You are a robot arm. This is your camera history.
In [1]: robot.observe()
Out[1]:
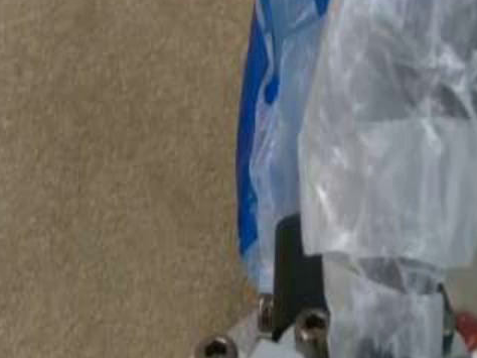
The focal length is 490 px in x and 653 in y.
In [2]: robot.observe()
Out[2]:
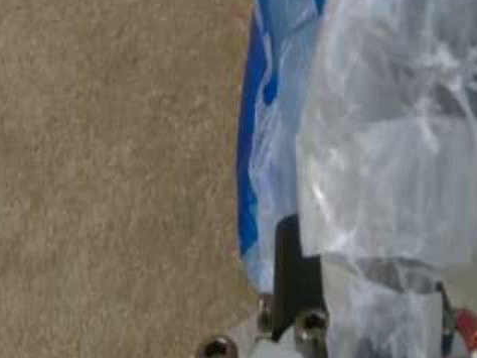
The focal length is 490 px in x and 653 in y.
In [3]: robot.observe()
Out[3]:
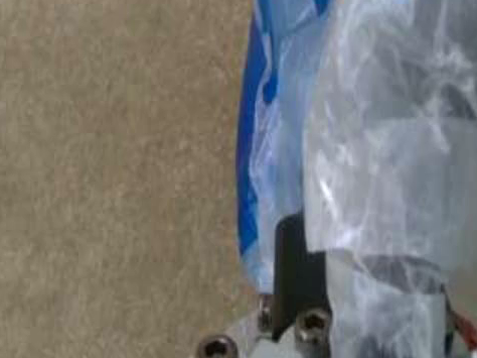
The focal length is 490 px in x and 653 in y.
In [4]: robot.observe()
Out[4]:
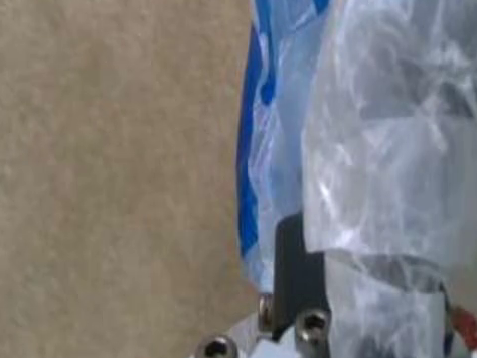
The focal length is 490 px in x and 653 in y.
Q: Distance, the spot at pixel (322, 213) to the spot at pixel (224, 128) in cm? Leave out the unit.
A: 36.4
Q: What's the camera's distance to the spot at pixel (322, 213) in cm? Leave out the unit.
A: 9.7
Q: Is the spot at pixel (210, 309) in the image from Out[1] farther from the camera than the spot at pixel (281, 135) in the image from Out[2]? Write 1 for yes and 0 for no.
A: 1
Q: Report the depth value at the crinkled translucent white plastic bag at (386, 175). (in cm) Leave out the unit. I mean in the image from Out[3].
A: 9.1
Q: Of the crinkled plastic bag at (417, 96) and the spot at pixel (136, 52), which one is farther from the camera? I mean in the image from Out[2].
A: spot at pixel (136, 52)
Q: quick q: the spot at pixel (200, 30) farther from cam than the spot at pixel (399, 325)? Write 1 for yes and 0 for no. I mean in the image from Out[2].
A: 1
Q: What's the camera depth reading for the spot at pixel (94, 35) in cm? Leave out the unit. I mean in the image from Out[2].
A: 37.2
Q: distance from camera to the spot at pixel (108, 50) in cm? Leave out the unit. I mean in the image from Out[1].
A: 42.8
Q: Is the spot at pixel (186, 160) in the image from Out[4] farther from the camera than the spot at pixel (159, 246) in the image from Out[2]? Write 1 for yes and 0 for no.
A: 1
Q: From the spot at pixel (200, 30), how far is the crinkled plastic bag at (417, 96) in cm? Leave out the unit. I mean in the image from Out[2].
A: 30.4
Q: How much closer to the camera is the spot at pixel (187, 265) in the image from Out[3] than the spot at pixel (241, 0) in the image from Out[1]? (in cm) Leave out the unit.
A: 7.2
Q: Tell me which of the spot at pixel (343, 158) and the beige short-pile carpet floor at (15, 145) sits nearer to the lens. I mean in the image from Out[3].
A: spot at pixel (343, 158)
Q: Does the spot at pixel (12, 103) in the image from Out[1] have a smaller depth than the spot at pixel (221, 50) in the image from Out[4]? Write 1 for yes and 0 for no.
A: 1
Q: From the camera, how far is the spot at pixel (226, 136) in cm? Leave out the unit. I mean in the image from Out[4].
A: 45.6
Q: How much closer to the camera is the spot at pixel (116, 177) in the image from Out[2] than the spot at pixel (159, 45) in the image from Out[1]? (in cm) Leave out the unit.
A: 8.4
